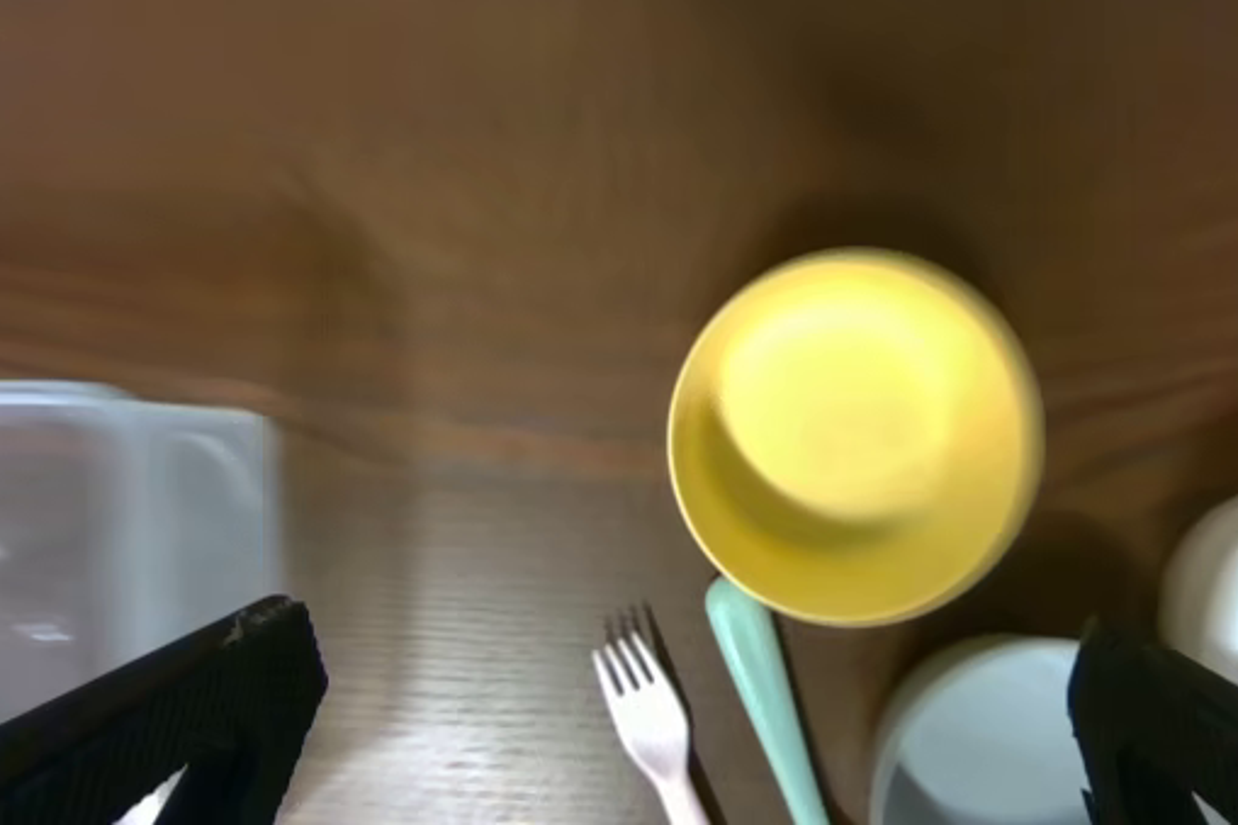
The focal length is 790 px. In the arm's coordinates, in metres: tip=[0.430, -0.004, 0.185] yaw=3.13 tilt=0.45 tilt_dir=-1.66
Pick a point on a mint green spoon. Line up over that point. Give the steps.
Mint green spoon: at (743, 619)
Going straight down, the gripper lands at: (664, 487)
Gap right in the picture ≈ 0.030 m
Gap up in the picture ≈ -0.048 m
Picture right, in the arm's axes = (cos(yaw), sin(yaw)) = (cos(3.13), sin(3.13)) = (-1.000, 0.012)
Picture up, in the arm's axes = (-sin(yaw), cos(yaw)) = (-0.012, -1.000)
Move = gap right × picture right + gap up × picture up = 0.030 × (-1.000, 0.012) + (-0.048) × (-0.012, -1.000) = (-0.029, 0.048) m
New position = tip + move = (0.430, -0.004) + (-0.029, 0.048) = (0.401, 0.044) m
Length of the move = √((-0.029)² + 0.048²) = 0.056 m
Lined up before moving (within 0.02 m)? 0.056 ≥ 0.02, so no
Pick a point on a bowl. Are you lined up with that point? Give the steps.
Bowl: at (854, 410)
Going straight down, the gripper lands at: (664, 487)
Gap right in the picture ≈ 0.071 m
Gap up in the picture ≈ 0.029 m
Picture right, in the arm's axes = (cos(yaw), sin(yaw)) = (cos(3.13), sin(3.13)) = (-1.000, 0.012)
Picture up, in the arm's axes = (-sin(yaw), cos(yaw)) = (-0.012, -1.000)
Move = gap right × picture right + gap up × picture up = 0.071 × (-1.000, 0.012) + 0.029 × (-0.012, -1.000) = (-0.071, -0.028) m
New position = tip + move = (0.430, -0.004) + (-0.071, -0.028) = (0.359, -0.032) m
Length of the move = √((-0.071)² + (-0.028)²) = 0.076 m
Lined up (within 0.02 m)? 0.076 ≥ 0.02, so no
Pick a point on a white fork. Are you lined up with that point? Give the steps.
White fork: at (638, 692)
Going straight down, the gripper lands at: (664, 487)
Gap right in the picture ≈ -0.009 m
Gap up in the picture ≈ -0.076 m
Picture right, in the arm's axes = (cos(yaw), sin(yaw)) = (cos(3.13), sin(3.13)) = (-1.000, 0.012)
Picture up, in the arm's axes = (-sin(yaw), cos(yaw)) = (-0.012, -1.000)
Move = gap right × picture right + gap up × picture up = -0.009 × (-1.000, 0.012) + (-0.076) × (-0.012, -1.000) = (0.010, 0.076) m
New position = tip + move = (0.430, -0.004) + (0.010, 0.076) = (0.440, 0.072) m
Length of the move = √(0.010² + 0.076²) = 0.077 m
Lined up (within 0.02 m)? 0.077 ≥ 0.02, so no
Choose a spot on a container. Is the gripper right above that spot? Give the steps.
Container: at (93, 495)
Going straight down, the gripper lands at: (664, 487)
Gap right in the picture ≈ -0.211 m
Gap up in the picture ≈ -0.005 m
Picture right, in the arm's axes = (cos(yaw), sin(yaw)) = (cos(3.13), sin(3.13)) = (-1.000, 0.012)
Picture up, in the arm's axes = (-sin(yaw), cos(yaw)) = (-0.012, -1.000)
Move = gap right × picture right + gap up × picture up = -0.211 × (-1.000, 0.012) + (-0.005) × (-0.012, -1.000) = (0.211, 0.002) m
New position = tip + move = (0.430, -0.004) + (0.211, 0.002) = (0.641, -0.002) m
Length of the move = √(0.211² + 0.002²) = 0.211 m
Lined up (within 0.02 m)? 0.211 ≥ 0.02, so no
